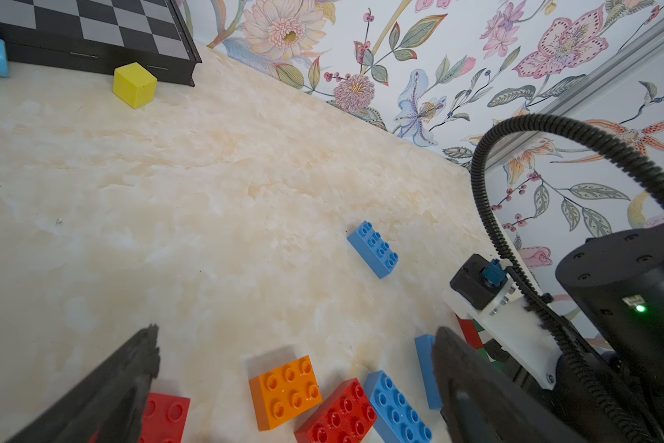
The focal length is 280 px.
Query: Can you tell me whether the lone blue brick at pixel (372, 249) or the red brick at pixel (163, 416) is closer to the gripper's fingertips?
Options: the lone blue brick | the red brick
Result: the red brick
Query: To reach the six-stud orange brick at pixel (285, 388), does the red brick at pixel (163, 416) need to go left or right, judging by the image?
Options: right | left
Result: right
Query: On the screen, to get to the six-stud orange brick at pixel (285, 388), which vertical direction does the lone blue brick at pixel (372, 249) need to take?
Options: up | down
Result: down
